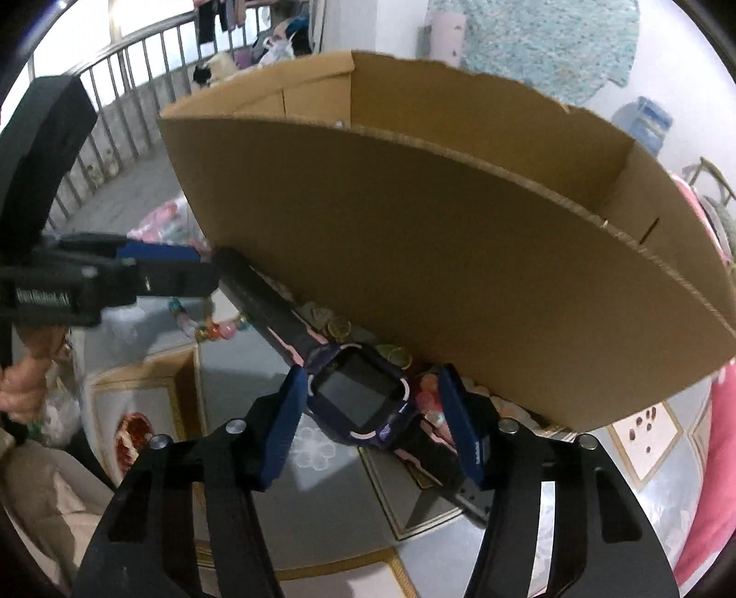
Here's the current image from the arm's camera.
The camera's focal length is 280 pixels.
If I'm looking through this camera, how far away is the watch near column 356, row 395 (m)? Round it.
0.11 meters
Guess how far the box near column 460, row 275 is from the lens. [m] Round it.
0.08 meters
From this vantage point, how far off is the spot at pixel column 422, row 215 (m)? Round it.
0.07 meters
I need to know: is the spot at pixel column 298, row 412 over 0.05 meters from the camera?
yes
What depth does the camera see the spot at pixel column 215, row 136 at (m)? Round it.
0.09 meters
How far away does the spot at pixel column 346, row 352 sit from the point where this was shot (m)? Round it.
0.12 meters
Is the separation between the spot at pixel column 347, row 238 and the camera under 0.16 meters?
yes
